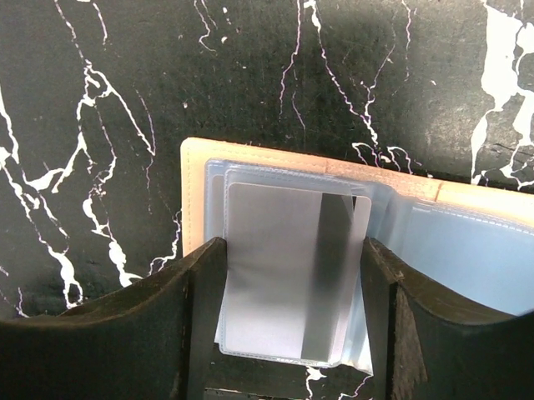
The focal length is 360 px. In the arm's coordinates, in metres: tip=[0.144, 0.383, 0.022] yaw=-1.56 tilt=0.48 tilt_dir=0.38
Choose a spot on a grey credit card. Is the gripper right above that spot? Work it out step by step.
Grey credit card: pixel (294, 229)
Where the gripper would land: (292, 246)
Offset right in the picture ~ 0.002 m
Offset up in the picture ~ 0.010 m
Picture right, in the arm's axes = (cos(yaw), sin(yaw)) = (cos(-1.56), sin(-1.56)) = (0.011, -1.000)
Picture up, in the arm's axes = (-sin(yaw), cos(yaw)) = (1.000, 0.011)
Move = offset right * picture right + offset up * picture up = 0.002 * (0.011, -1.000) + 0.010 * (1.000, 0.011) = (0.010, -0.002) m
Goal = tip + move = (0.144, 0.383) + (0.010, -0.002) = (0.154, 0.381) m
Distance to move = sqrt(0.010**2 + (-0.002)**2) = 0.010 m
Lined up (within 0.02 m)? 0.010 < 0.02, so yes
